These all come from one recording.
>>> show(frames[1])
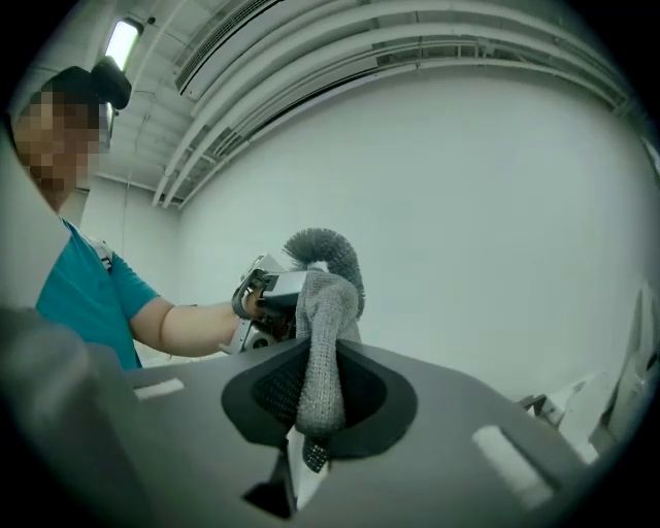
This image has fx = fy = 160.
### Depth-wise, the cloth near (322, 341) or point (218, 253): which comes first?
cloth near (322, 341)

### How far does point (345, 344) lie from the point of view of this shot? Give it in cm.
9.0

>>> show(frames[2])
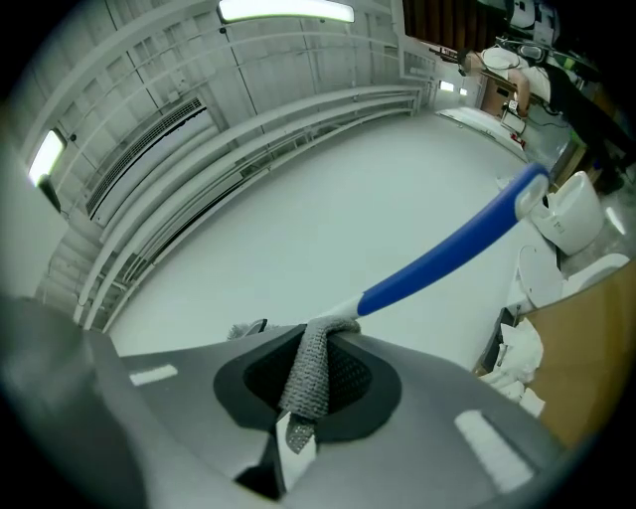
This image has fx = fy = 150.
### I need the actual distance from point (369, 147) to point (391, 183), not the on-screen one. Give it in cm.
59.9

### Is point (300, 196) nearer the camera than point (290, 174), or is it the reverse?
point (300, 196)

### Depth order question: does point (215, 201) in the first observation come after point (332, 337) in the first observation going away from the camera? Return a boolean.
true

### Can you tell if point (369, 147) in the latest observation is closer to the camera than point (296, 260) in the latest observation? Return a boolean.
false

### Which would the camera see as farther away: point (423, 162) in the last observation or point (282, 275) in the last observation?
point (423, 162) in the last observation

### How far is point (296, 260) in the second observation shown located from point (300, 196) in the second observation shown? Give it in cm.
52.0

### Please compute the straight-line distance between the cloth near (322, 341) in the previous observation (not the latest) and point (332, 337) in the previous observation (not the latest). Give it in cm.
0.7

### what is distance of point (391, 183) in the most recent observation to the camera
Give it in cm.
96.9

